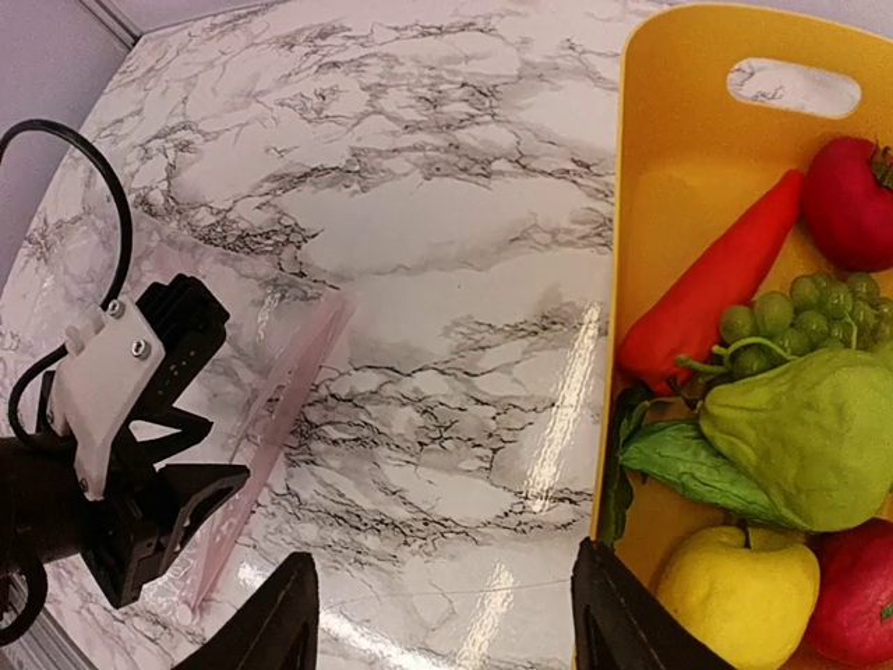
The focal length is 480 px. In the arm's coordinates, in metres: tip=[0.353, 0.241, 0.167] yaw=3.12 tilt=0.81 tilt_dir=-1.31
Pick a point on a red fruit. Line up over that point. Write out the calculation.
Red fruit: at (839, 208)
Spot straight below the gripper: (520, 518)
Gap right in the picture ≈ 0.185 m
Gap up in the picture ≈ 0.133 m
Picture right, in the arm's axes = (cos(yaw), sin(yaw)) = (cos(3.12), sin(3.12)) = (-1.000, 0.022)
Picture up, in the arm's axes = (-sin(yaw), cos(yaw)) = (-0.022, -1.000)
Move = gap right · picture right + gap up · picture up = 0.185 · (-1.000, 0.022) + 0.133 · (-0.022, -1.000) = (-0.188, -0.129) m
Target = tip + move = (0.353, 0.241) + (-0.188, -0.129) = (0.165, 0.112) m
Distance to move = √((-0.188)² + (-0.129)²) = 0.228 m
Lined up already (within 0.02 m)? 0.228 ≥ 0.02, so no
